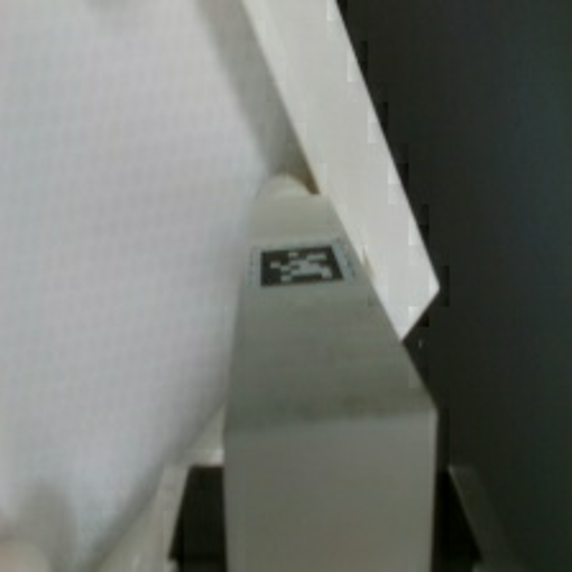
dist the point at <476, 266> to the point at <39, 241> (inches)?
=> 8.1 in
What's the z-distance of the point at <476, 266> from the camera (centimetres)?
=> 20.4 cm
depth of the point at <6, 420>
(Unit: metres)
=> 0.188 m
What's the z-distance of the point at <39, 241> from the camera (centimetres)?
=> 17.8 cm
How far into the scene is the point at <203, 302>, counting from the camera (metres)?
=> 0.190 m
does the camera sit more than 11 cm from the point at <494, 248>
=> Yes
